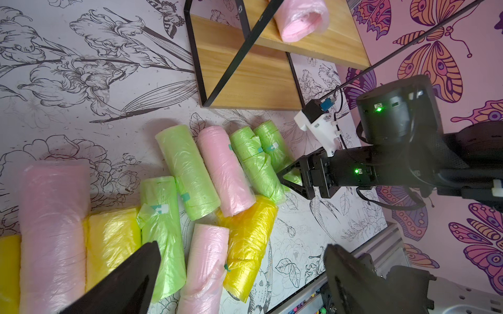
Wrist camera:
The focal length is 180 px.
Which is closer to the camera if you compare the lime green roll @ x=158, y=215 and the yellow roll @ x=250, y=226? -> the lime green roll
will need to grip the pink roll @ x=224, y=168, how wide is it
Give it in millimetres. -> 53 millimetres
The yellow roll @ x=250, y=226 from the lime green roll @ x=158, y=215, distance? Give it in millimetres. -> 138 millimetres
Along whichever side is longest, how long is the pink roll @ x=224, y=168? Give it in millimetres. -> 140 millimetres
